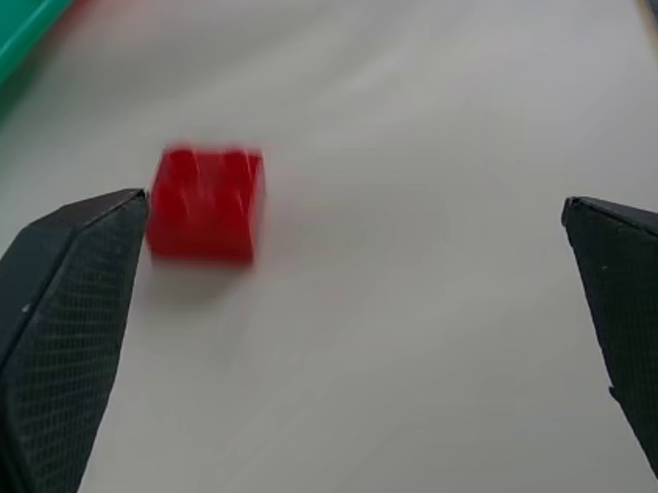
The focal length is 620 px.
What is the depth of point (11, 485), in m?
0.061
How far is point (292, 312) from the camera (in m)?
0.173
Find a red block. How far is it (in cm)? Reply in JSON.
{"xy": [208, 205], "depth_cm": 17.7}
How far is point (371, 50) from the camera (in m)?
0.254
